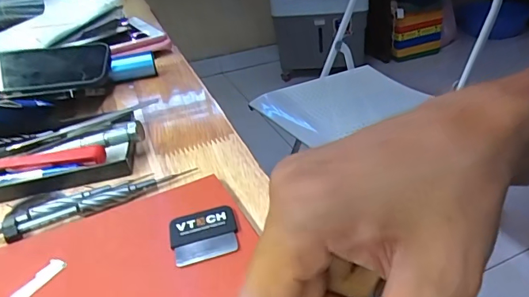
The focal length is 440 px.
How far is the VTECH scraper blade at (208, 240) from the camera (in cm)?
26.5
